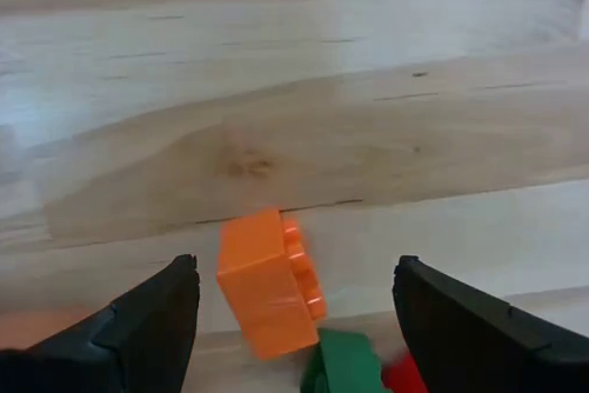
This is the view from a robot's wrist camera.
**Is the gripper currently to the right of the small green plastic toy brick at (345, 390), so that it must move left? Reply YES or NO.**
NO

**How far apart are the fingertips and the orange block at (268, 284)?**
Around 1.4 cm

